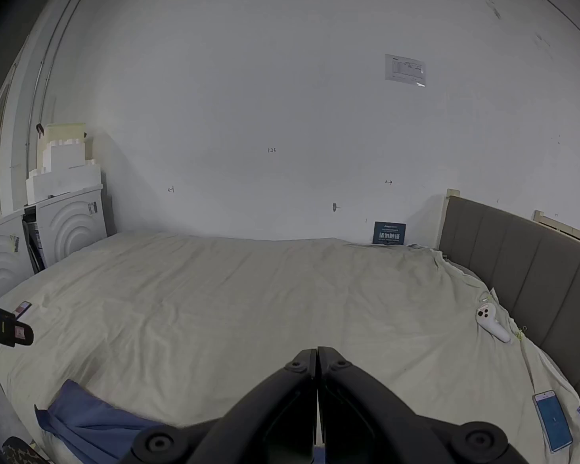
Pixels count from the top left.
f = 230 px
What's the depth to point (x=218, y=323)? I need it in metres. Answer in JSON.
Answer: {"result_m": 0.508}
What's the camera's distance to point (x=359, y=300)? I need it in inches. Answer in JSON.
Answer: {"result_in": 23.4}
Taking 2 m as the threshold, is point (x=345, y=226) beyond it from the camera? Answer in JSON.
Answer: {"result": false}
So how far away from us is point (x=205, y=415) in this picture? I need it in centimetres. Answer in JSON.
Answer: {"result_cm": 27.5}
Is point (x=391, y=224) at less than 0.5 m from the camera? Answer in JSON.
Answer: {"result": false}
